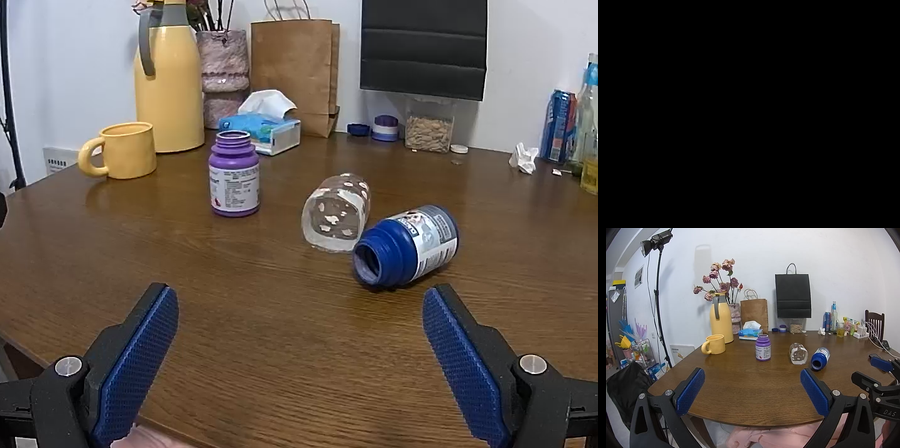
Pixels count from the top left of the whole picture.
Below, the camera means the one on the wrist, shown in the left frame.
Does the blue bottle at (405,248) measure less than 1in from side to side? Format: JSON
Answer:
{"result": false}
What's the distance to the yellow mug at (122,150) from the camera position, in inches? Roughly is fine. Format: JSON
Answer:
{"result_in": 22}
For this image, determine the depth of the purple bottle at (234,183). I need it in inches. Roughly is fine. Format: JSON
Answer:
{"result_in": 18}
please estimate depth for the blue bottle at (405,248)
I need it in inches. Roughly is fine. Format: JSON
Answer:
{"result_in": 13}
